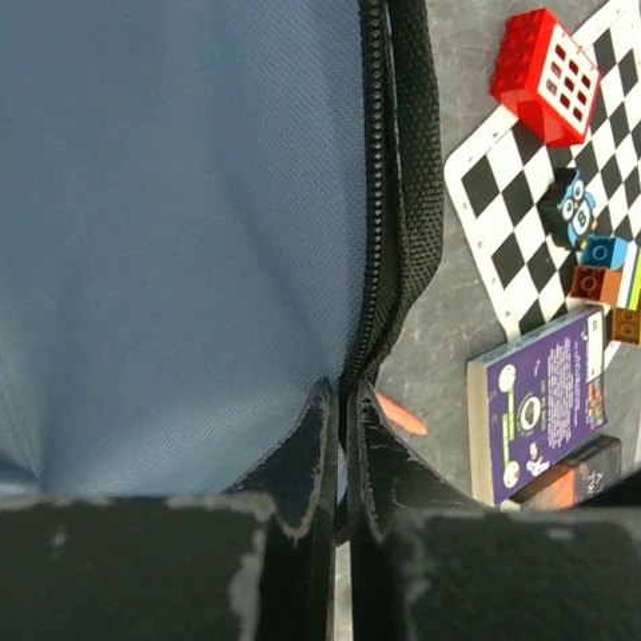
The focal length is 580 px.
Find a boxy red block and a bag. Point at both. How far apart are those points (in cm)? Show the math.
Boxy red block: pixel (545, 76), depth ≈ 43.0 cm
Bag: pixel (108, 194), depth ≈ 20.5 cm
Gap across the image ≈ 27.0 cm
Depth gap = 43.0 − 20.5 = 22.5 cm
Total distance = √(gap across the image² + depth gap²) = √(27.0² + 22.5²) = 35.1 cm
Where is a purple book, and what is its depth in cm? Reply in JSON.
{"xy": [537, 417], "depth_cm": 52.4}
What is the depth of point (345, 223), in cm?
14.2
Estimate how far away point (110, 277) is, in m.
0.213
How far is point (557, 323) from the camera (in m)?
0.540
